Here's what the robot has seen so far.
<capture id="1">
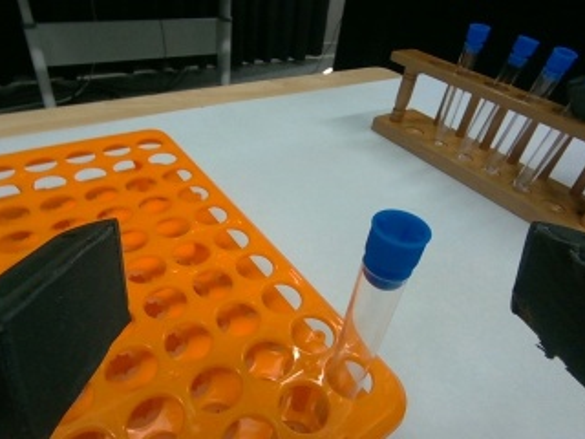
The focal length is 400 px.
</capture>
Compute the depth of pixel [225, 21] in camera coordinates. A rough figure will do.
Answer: It's about 167 centimetres away.
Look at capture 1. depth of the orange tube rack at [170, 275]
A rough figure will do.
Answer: The camera is 18 centimetres from the orange tube rack at [170, 275].
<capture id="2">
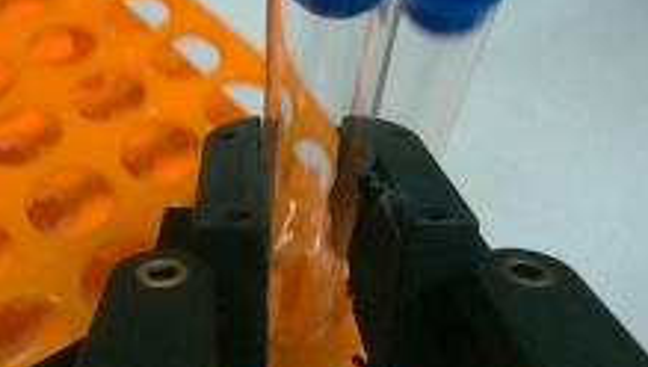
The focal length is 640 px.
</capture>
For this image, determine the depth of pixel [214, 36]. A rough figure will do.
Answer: It's about 16 centimetres away.
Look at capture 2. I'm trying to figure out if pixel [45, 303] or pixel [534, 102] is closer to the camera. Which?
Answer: Pixel [45, 303] is the nearer one.
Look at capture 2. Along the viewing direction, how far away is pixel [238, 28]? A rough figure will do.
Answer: Approximately 24 centimetres.
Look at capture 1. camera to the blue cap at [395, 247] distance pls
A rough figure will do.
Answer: It's 10 centimetres away.
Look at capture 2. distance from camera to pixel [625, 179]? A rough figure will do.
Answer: About 22 centimetres from the camera.
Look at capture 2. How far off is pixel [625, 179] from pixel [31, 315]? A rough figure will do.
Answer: Roughly 18 centimetres in a straight line.
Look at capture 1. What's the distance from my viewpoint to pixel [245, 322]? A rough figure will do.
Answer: I'd estimate 17 centimetres.
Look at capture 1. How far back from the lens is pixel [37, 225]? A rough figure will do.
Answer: 19 centimetres, roughly.
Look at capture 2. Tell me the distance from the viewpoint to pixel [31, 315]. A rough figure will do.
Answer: Its depth is about 11 centimetres.
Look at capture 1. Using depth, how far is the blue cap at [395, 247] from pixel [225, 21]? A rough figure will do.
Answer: About 181 centimetres.
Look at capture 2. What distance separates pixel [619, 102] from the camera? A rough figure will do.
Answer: It's roughly 24 centimetres from the lens.
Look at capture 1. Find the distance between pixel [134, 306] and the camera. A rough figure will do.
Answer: 16 centimetres from the camera.
